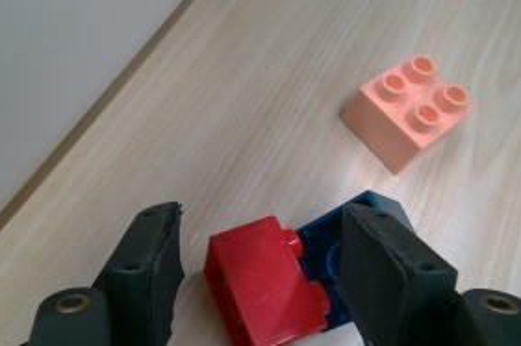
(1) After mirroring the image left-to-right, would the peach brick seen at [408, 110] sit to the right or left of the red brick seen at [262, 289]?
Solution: Left
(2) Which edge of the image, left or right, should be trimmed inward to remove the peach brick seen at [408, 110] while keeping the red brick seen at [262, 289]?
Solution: Right
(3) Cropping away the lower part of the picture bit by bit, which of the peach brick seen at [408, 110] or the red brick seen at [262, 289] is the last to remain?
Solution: The peach brick
